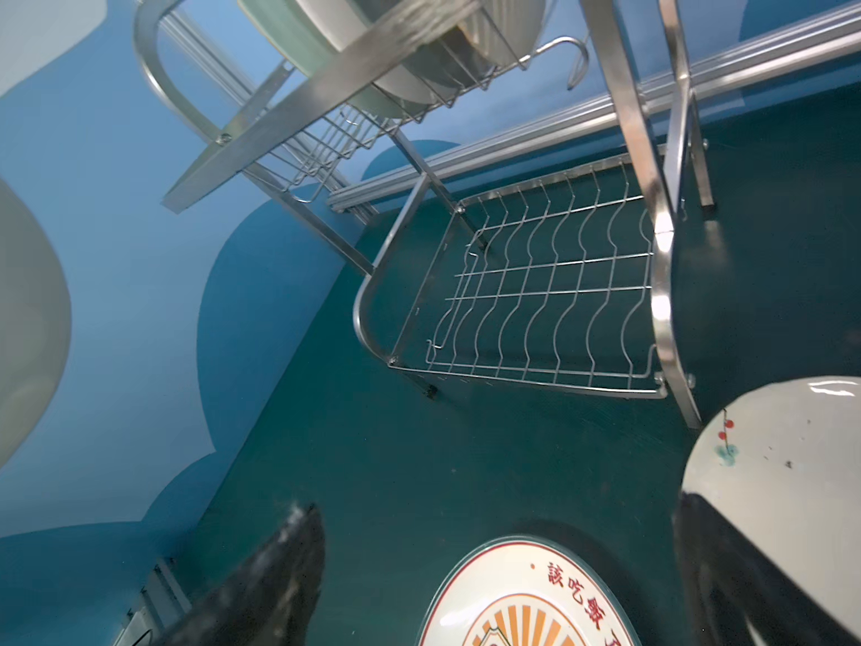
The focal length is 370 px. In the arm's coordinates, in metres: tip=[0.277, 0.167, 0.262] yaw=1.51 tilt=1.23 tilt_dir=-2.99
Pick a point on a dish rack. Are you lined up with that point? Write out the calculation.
Dish rack: at (544, 298)
Going straight down, the gripper lands at: (677, 612)
Gap right in the image ≈ -0.062 m
Gap up in the image ≈ 0.293 m
Image right, in the arm's axes = (cos(yaw), sin(yaw)) = (cos(1.51), sin(1.51)) = (0.061, 0.998)
Image up, in the arm's axes = (-sin(yaw), cos(yaw)) = (-0.998, 0.061)
Move = gap right * image right + gap up * image up = -0.062 * (0.061, 0.998) + 0.293 * (-0.998, 0.061) = (-0.296, -0.044) m
New position = tip + move = (0.277, 0.167) + (-0.296, -0.044) = (-0.019, 0.123) m
Distance to move = sqrt((-0.296)^2 + (-0.044)^2) = 0.299 m
Lined up (within 0.02 m)? 0.299 >= 0.02, so no
